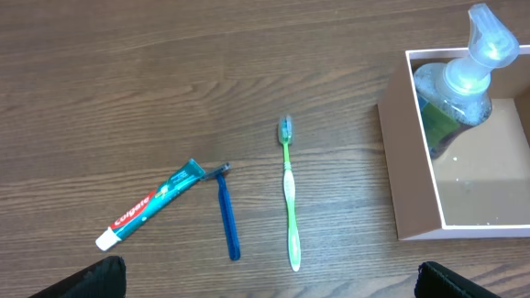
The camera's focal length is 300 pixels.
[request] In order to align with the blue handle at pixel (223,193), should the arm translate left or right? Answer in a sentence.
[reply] The side of the gripper that the blue handle at pixel (223,193) is on is the left.
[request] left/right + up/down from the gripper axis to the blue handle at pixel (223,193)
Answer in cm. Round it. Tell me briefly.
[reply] Move 6 centimeters to the left and 12 centimeters down.
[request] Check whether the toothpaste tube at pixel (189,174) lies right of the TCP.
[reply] No.
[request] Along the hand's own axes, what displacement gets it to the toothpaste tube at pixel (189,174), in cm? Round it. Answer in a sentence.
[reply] The gripper should go 10 centimeters to the left, 10 centimeters down and 26 centimeters forward.
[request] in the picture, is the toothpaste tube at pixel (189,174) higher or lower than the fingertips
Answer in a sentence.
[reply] In the picture, the toothpaste tube at pixel (189,174) appears higher than the fingertips.
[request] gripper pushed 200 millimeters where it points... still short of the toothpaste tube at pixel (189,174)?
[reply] Yes.
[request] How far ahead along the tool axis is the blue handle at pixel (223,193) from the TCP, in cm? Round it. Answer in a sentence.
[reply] The gripper's remaining advance to be level with the blue handle at pixel (223,193) is 24 centimeters.
